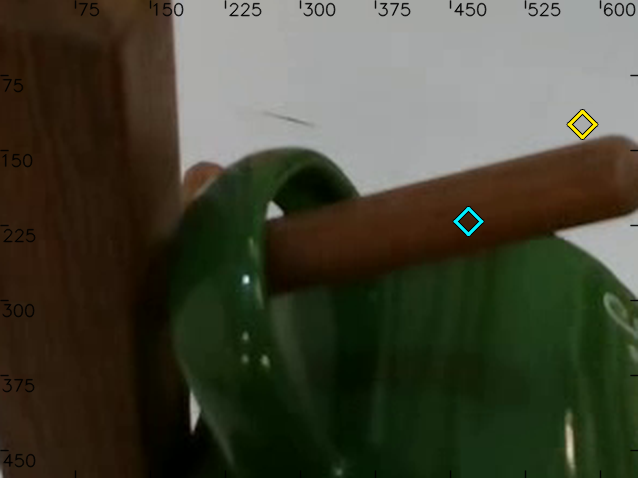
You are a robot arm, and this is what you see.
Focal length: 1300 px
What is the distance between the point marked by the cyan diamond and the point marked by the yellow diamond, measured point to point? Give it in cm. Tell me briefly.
About 49.3 cm.
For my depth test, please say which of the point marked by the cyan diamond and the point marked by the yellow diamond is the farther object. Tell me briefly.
The farther one is the point marked by the yellow diamond.
